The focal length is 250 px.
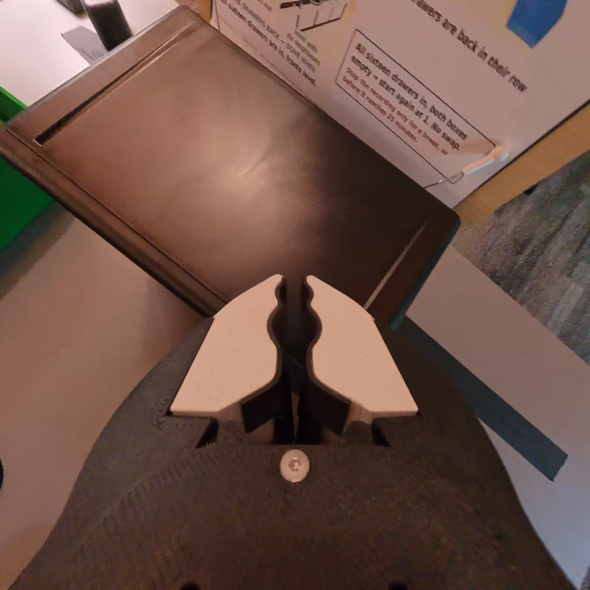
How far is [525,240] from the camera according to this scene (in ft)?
4.23

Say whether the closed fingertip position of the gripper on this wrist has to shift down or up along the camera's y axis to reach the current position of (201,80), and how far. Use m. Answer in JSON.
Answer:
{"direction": "up", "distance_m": 0.139}

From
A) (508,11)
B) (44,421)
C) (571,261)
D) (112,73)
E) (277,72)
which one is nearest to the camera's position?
(508,11)

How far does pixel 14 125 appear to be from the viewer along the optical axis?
145 mm

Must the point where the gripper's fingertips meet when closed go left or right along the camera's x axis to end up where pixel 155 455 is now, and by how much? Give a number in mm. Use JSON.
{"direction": "left", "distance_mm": 30}

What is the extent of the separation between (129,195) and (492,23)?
0.736 feet

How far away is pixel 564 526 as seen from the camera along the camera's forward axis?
0.35m

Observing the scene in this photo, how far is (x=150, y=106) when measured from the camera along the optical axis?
160 mm

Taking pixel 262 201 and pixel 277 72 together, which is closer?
pixel 262 201

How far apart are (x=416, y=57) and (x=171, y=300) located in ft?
1.16

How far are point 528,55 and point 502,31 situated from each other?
1.9 centimetres

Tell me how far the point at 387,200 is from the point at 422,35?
3.90 inches

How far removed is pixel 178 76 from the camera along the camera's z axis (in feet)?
0.55

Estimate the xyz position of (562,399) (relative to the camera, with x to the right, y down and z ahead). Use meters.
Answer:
(0.414, 0.162, 0.384)

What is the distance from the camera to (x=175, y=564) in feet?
0.12

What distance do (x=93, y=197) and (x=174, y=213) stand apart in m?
0.04

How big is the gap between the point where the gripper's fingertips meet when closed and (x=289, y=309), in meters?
0.02

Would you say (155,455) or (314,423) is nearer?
(155,455)

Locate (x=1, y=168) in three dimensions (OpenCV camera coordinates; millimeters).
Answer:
(-323, -140, 273)

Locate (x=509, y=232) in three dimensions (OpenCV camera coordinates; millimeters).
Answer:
(1117, -327, 1288)

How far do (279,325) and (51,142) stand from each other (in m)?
0.17

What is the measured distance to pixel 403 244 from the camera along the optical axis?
0.16 m

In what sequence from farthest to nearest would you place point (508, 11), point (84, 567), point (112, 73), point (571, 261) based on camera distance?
point (571, 261)
point (112, 73)
point (508, 11)
point (84, 567)

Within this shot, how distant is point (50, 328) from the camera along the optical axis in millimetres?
322

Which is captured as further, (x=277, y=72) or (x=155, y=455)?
(x=277, y=72)

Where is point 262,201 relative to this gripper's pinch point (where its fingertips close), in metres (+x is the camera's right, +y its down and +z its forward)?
(-0.020, -0.051, 0.014)

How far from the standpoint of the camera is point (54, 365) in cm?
31.5
